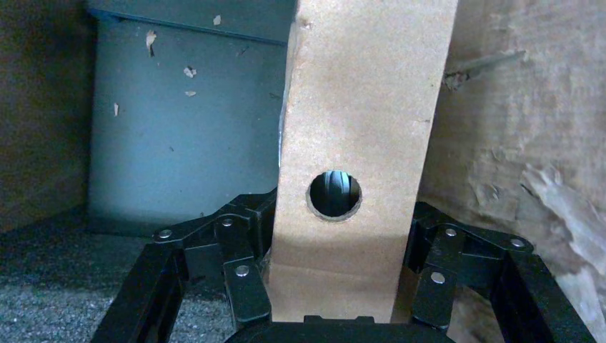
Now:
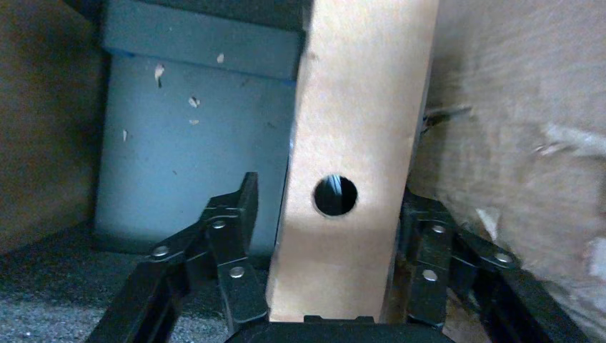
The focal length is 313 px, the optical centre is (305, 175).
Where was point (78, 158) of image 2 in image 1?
[69, 136]
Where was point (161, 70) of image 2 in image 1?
[152, 37]
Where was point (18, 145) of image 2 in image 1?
out of view
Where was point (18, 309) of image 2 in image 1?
[3, 293]
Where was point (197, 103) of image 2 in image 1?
[193, 73]
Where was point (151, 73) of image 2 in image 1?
[142, 41]
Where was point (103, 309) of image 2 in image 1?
[100, 294]
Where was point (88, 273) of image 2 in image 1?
[81, 256]
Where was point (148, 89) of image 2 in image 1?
[140, 58]
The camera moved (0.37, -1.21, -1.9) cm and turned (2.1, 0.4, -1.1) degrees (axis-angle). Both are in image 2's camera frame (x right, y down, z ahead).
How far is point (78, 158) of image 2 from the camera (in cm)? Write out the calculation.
Same point in image 1: (69, 136)
Lens distortion: small
Corrected for the turn = (69, 136) rotated by (-2.1, -0.4, 1.1) degrees = (67, 143)
Disparity in y = 143 − 158 = -15 px
Pixels from centre = 143 − 175 = -32 px
Depth = (focal length × move down − pixels from centre × move ahead) / disparity = (313 × (-1.21) − (-32) × (-1.9)) / (-15) = (-378.73 − 60.8) / (-15) = -439.53 / (-15) = 29.3 cm
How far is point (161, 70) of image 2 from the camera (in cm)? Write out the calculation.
Same point in image 1: (152, 37)
Lens distortion: small
Corrected for the turn = (152, 37) rotated by (-2.1, -0.4, 1.1) degrees = (154, 47)
Disparity in y = 47 − 70 = -23 px
Pixels from centre = 47 − 175 = -128 px
Depth = (focal length × move down − pixels from centre × move ahead) / disparity = (313 × (-1.21) − (-128) × (-1.9)) / (-23) = (-378.73 − 243.2) / (-23) = -621.93 / (-23) = 27.0 cm
